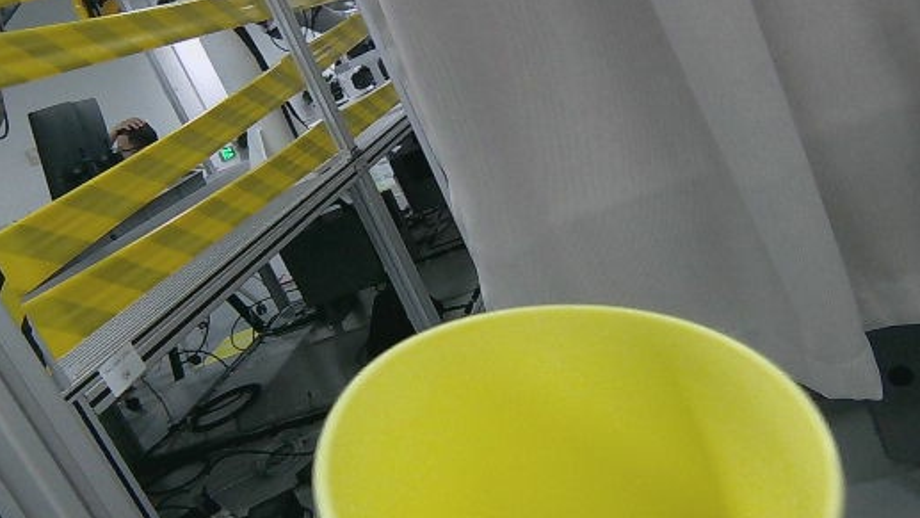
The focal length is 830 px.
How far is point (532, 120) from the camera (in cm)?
88.6
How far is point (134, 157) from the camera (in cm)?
144.7
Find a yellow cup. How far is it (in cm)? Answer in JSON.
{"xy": [547, 467], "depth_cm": 16.1}
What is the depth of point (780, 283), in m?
0.864
